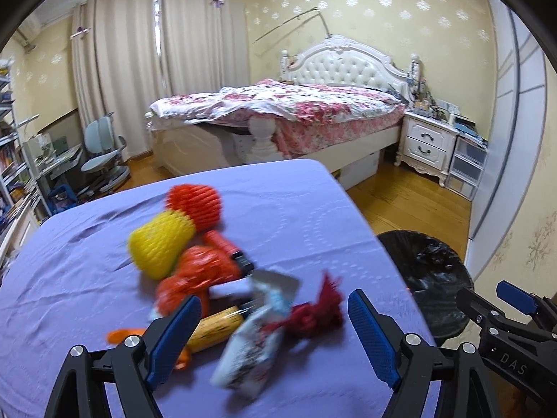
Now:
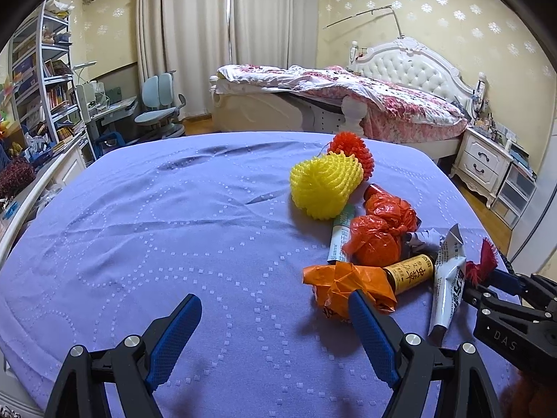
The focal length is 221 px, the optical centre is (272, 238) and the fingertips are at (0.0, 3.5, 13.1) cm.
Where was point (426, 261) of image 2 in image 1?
[230, 317]
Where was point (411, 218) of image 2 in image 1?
[215, 270]
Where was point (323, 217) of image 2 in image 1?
[157, 277]
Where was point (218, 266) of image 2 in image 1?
[91, 326]
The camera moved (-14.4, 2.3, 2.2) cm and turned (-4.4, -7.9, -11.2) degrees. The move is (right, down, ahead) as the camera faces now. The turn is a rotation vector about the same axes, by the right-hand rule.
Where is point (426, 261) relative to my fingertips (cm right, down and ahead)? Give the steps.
In image 1: (230, 317)
Lens distortion: too large to triangulate
Depth ≈ 14.7 cm
Right of the camera ≈ 12.6 cm
Down from the camera ≈ 1.9 cm
Offset = (right, down, depth) − fingertips = (12.6, 1.9, 14.7) − (0.0, 3.5, 13.1) = (12.6, -1.6, 1.6) cm
Between the fingers? no
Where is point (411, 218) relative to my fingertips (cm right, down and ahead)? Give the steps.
In image 1: (215, 270)
Lens distortion: too large to triangulate
Depth ≈ 16.4 cm
Right of the camera ≈ 12.1 cm
Down from the camera ≈ -1.7 cm
Offset = (right, down, depth) − fingertips = (12.1, -1.7, 16.4) − (0.0, 3.5, 13.1) = (12.1, -5.2, 3.3) cm
Between the fingers? no
